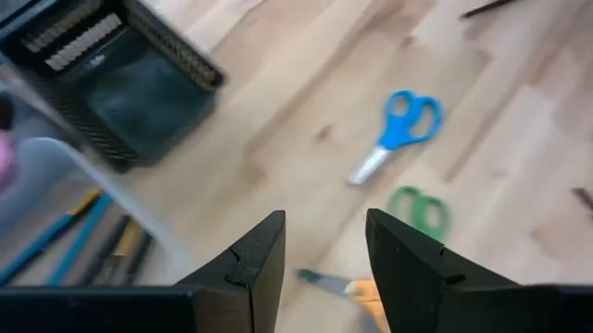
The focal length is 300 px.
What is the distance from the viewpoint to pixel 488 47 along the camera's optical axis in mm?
335

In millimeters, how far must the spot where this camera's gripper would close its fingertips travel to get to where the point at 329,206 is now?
173

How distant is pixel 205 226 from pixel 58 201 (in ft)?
0.419

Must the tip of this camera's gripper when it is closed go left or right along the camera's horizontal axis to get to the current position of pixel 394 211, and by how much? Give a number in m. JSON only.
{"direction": "right", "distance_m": 0.080}

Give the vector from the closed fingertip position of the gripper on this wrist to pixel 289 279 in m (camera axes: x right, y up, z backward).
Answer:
(-0.019, -0.078, -0.154)

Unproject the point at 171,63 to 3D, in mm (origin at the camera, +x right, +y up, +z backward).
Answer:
(-123, 103, -289)

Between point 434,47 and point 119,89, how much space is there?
330 millimetres

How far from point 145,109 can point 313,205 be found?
0.184 meters

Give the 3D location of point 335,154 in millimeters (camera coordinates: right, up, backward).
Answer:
(36, 14, -293)

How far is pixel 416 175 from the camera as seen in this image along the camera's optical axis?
29.5 cm

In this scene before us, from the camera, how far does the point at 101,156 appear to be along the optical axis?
220 millimetres

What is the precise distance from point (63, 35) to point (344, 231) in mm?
309

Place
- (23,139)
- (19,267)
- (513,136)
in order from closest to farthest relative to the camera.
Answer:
(23,139), (19,267), (513,136)

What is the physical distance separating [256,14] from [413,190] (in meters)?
0.246

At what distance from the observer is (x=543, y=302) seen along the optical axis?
3.8cm

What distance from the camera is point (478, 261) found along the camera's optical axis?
281 millimetres

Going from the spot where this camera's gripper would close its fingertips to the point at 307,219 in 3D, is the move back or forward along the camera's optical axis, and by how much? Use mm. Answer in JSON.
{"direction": "forward", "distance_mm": 167}

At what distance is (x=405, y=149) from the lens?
0.984ft

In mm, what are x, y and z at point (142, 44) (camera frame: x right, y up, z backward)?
(-157, 125, -298)

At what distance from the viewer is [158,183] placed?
0.894 feet

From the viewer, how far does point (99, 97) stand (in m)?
0.284

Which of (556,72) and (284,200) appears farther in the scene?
(556,72)

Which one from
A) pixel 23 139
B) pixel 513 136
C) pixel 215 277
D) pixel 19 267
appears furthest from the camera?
pixel 513 136

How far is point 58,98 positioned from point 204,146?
12.2 cm

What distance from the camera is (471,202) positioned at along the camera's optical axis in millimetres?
293

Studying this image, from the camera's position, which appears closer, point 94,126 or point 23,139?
point 23,139

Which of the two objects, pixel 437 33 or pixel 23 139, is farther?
pixel 437 33
